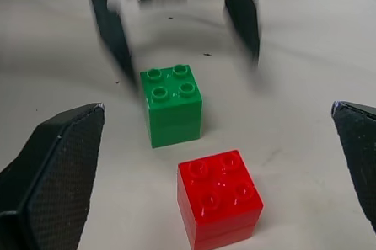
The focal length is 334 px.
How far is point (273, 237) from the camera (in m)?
0.161
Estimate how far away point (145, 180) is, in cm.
18.3
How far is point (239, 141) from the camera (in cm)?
20.4
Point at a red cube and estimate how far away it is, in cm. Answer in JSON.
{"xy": [219, 199], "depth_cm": 13.8}
